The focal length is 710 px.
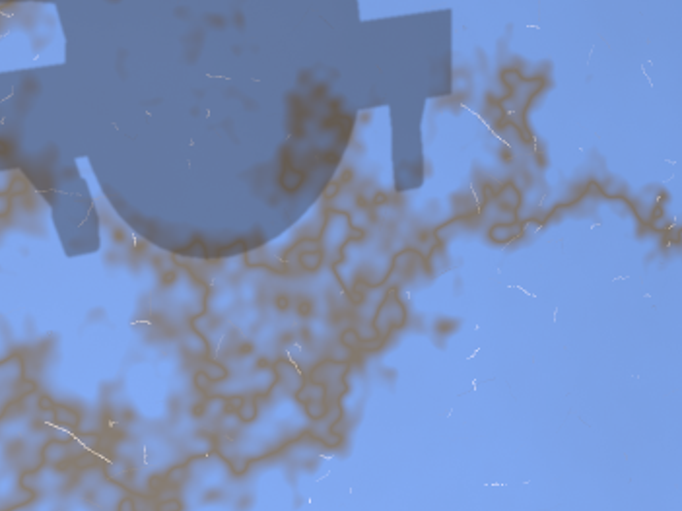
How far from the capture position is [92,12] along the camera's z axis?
0.201 m

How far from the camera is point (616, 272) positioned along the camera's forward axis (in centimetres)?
27.6

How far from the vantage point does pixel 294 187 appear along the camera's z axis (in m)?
0.227

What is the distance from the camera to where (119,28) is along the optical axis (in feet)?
0.669

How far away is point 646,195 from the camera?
279mm

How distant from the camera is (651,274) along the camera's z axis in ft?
0.925

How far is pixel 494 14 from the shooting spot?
252mm

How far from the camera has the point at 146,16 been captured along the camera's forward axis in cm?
20.7

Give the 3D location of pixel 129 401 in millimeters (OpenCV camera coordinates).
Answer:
(-64, 44, 211)

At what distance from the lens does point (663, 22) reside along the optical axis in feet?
0.914
